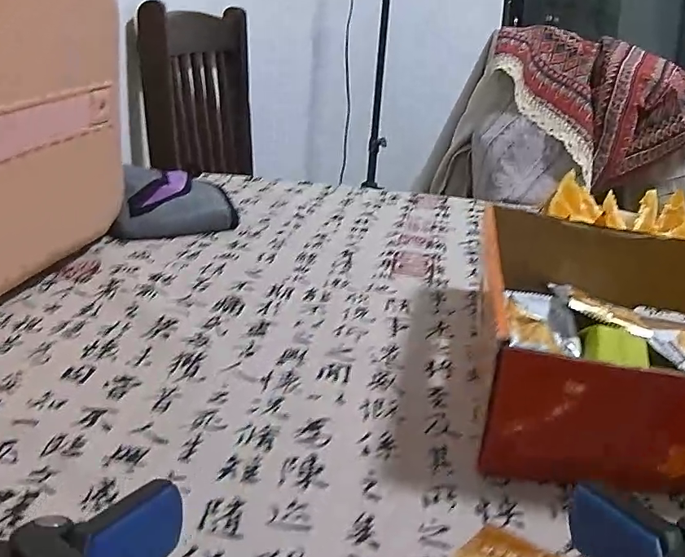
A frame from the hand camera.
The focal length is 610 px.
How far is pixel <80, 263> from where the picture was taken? 470 mm
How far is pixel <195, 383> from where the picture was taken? 322 mm
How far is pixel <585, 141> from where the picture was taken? 1072 mm
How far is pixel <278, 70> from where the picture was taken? 1531 mm
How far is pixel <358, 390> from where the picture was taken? 328 mm
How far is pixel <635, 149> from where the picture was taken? 1084 mm
